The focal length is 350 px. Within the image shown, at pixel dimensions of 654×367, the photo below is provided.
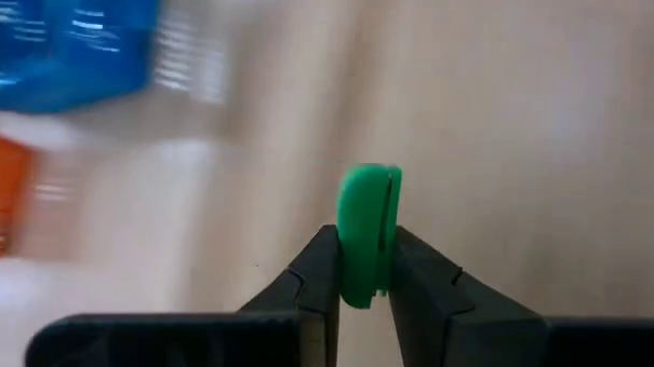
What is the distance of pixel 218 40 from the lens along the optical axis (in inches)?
7.41

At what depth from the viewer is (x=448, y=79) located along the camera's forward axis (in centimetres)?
13.0

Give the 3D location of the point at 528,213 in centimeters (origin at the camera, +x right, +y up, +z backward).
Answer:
(6.5, -1.0, -11.1)

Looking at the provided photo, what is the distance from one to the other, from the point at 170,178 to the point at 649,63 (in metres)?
0.202

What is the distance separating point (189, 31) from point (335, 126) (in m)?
0.116

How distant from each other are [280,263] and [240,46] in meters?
0.112

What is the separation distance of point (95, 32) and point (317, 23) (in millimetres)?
139

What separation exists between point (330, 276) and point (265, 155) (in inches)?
3.93

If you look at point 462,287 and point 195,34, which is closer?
point 462,287

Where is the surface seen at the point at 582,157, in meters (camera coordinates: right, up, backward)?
(0.079, 0.008, -0.107)

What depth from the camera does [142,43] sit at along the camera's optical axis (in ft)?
0.722

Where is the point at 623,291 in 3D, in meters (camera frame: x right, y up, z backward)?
(0.084, -0.031, -0.098)

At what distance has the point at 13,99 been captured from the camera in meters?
0.225

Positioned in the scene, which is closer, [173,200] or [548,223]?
[548,223]

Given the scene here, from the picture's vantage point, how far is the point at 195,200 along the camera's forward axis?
17.7 centimetres

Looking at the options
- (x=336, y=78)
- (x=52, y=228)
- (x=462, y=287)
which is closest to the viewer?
(x=462, y=287)

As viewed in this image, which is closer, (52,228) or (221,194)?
(221,194)

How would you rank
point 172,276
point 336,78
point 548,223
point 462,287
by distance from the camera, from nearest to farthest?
point 462,287 → point 548,223 → point 336,78 → point 172,276

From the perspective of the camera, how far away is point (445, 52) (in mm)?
132

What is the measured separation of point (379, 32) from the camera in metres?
0.146

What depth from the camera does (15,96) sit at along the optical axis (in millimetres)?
220

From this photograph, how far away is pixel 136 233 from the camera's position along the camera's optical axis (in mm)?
192

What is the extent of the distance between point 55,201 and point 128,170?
0.243ft
